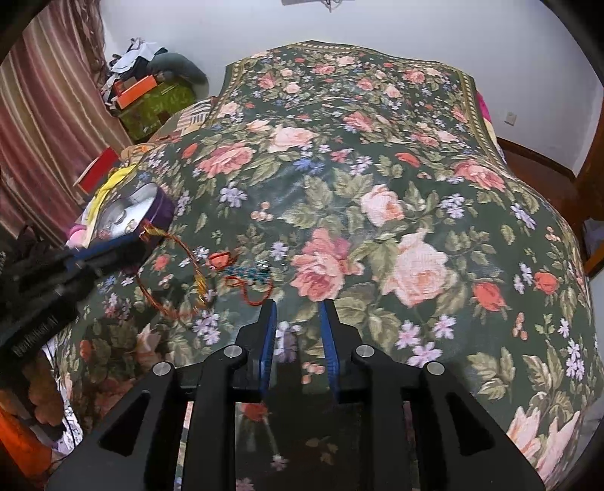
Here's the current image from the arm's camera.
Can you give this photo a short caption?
A robot gripper reaches over a dark green floral cover with colorful cords lying on it.

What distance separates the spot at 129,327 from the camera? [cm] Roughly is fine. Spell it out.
sixteen centimetres

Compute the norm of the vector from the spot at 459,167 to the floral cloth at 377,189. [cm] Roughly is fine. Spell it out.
nine centimetres

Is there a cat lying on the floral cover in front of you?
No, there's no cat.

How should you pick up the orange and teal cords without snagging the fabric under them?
Pinch the cords gently from above and lift them straight up before moving sideways.

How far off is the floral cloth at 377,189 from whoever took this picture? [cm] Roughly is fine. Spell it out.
seventeen centimetres

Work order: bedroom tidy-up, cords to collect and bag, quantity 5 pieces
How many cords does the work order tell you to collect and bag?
The work order says to collect and bag 5 pieces.

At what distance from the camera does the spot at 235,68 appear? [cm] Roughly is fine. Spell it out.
fifty-one centimetres

